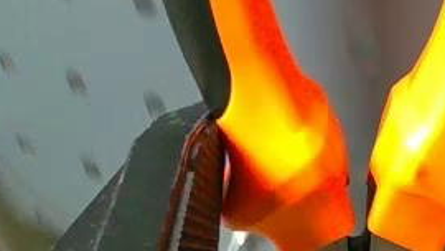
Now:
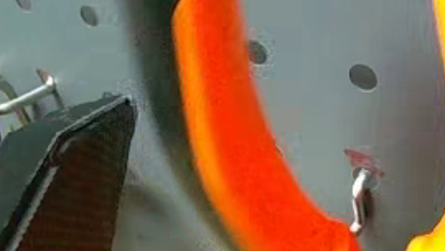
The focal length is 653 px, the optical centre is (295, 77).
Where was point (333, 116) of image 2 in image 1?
hidden
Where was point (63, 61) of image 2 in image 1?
out of view
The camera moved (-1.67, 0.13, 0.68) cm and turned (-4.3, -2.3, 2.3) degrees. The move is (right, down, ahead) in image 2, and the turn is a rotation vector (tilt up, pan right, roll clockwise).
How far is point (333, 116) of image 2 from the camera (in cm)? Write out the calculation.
Match in image 1: hidden, so can't triangulate
Estimated depth: about 13.6 cm
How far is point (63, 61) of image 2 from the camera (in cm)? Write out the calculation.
Match in image 1: out of view, so can't triangulate
Estimated depth: about 17.2 cm
